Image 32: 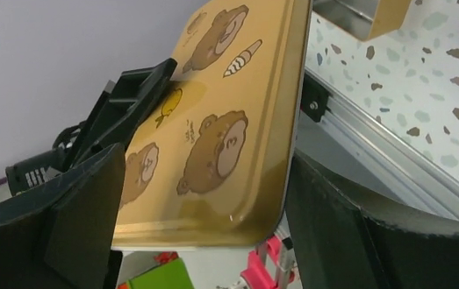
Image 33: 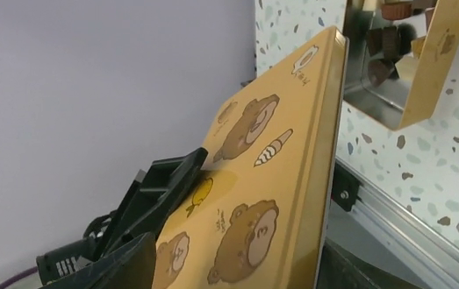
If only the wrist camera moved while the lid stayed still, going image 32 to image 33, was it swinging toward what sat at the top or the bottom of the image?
The top.

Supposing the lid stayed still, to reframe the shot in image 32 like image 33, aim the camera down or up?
Up.

